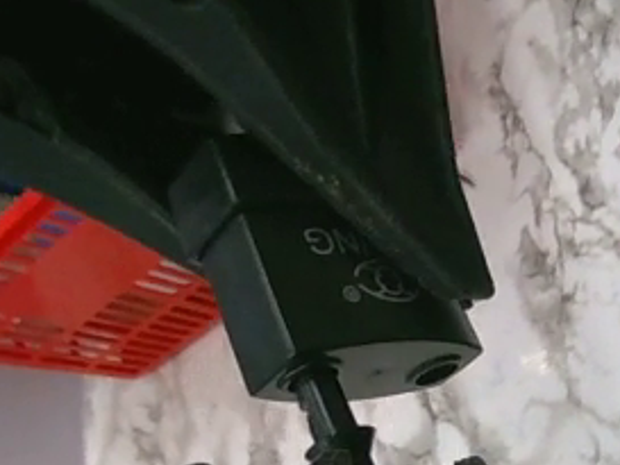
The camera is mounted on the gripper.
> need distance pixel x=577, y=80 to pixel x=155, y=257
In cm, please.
32.8 centimeters
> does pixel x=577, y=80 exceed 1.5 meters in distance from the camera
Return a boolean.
false
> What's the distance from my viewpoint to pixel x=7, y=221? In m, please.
0.593 meters
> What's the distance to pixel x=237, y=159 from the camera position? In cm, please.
17.9 centimeters
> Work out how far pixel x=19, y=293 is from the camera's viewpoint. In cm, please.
67.3 centimeters
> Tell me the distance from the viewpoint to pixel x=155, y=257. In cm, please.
67.7 centimeters
